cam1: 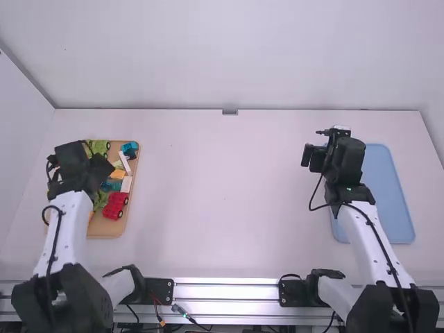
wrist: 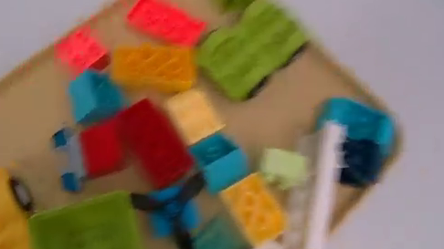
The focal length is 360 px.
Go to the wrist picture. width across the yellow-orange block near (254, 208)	0.037 m
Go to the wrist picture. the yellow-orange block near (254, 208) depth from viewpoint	0.264 m
